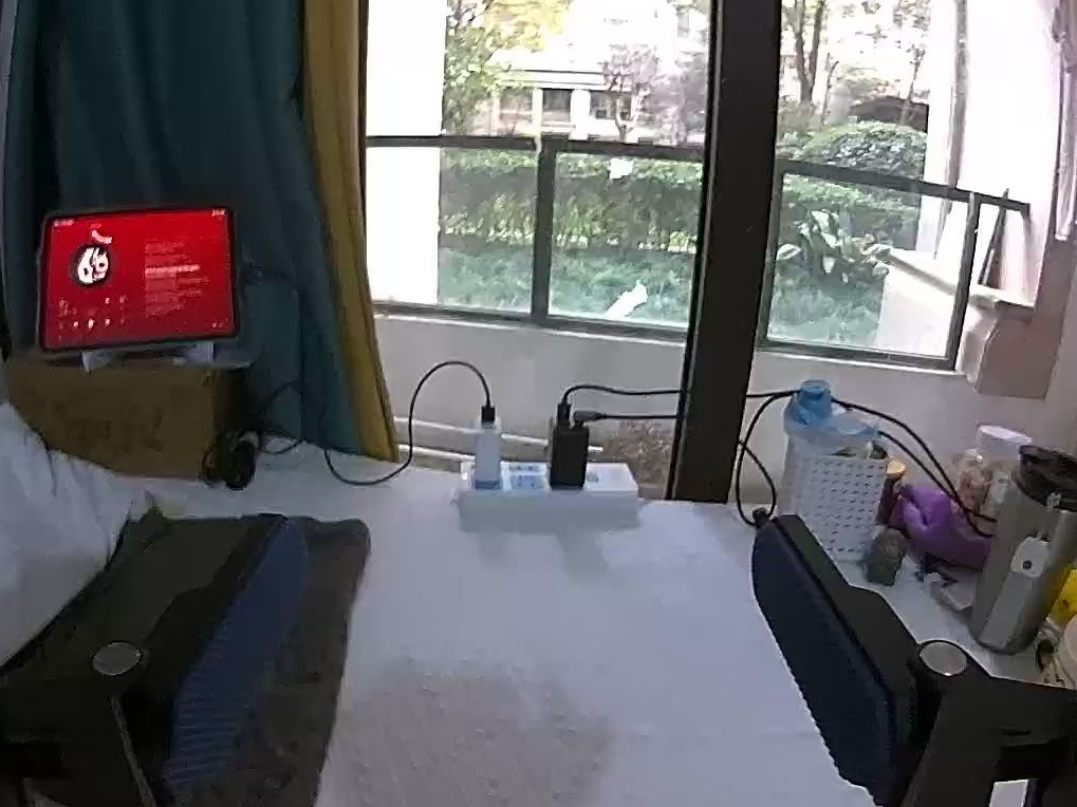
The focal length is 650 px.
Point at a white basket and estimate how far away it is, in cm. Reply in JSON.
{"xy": [831, 491], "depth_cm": 55.3}
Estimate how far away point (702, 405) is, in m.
0.708
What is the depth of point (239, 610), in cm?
8.3
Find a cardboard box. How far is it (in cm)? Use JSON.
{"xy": [132, 415], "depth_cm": 60.7}
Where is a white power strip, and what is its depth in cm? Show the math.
Location: (525, 505)
Opposite edges: (453, 496), (640, 498)
Apparent size = sqrt((640 - 453)**2 + (498 - 496)**2) = 187 px
Real size ~ 19.6 cm
Depth = focal length * real size / apparent size = 650 * 19.6 / 187 = 68.1 cm
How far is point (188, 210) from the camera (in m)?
0.684
